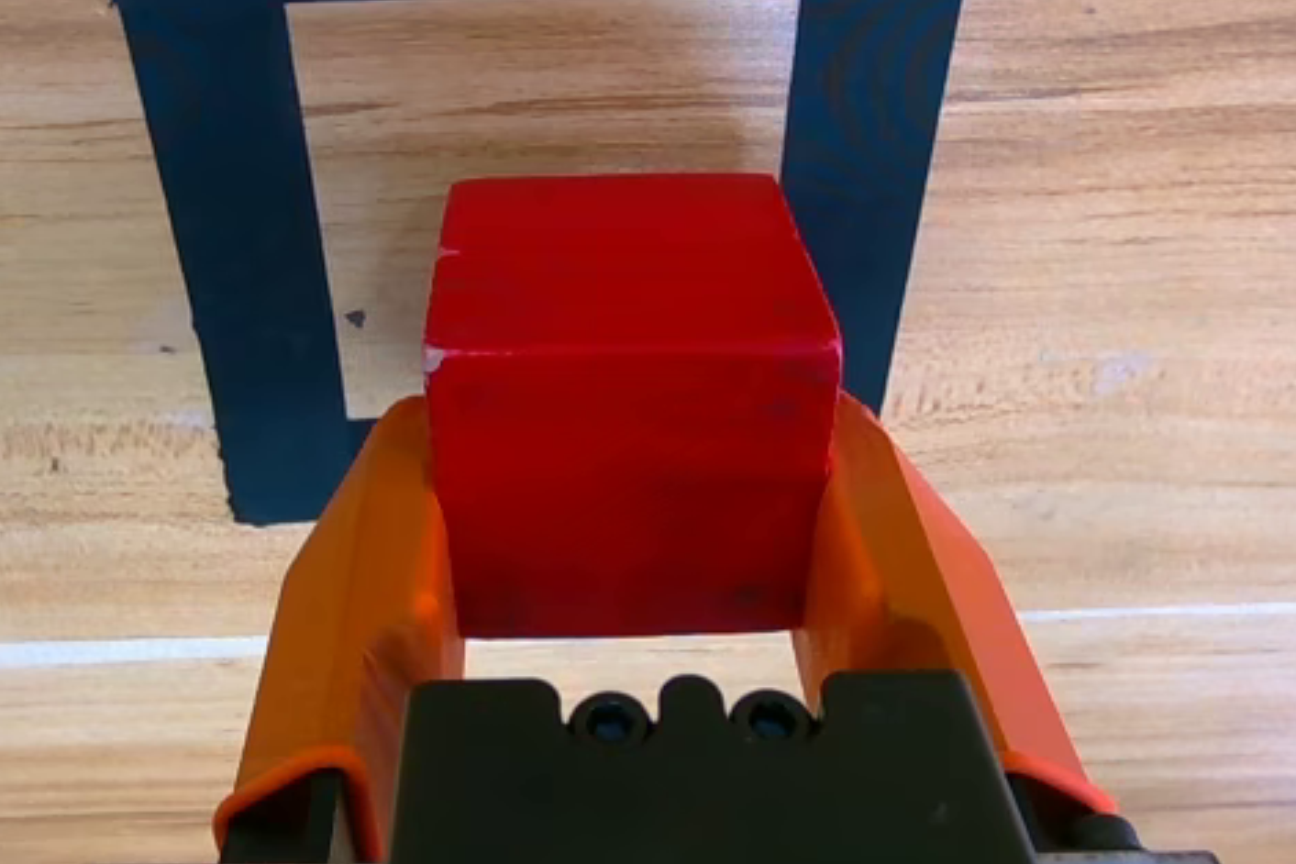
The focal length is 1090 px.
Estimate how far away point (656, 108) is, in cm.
13.8
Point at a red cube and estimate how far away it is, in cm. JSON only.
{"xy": [628, 331], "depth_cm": 10.5}
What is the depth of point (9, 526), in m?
0.17
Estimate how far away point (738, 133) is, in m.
0.14
